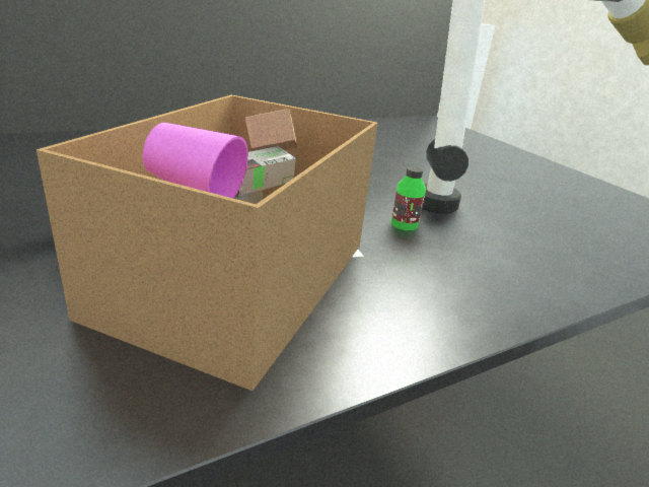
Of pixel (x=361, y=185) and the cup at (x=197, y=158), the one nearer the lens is the cup at (x=197, y=158).
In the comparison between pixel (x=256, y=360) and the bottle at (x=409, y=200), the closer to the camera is pixel (x=256, y=360).
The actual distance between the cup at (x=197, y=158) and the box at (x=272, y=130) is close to 174 mm.
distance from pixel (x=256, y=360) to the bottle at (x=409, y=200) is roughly 491 mm
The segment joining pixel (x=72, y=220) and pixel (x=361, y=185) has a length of 405 mm.
